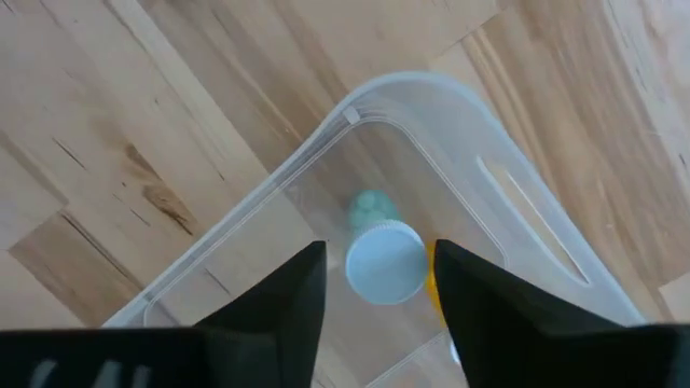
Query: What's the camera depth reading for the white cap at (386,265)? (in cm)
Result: 10.7 centimetres
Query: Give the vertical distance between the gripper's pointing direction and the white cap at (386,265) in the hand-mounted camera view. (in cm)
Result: 0.3 centimetres down
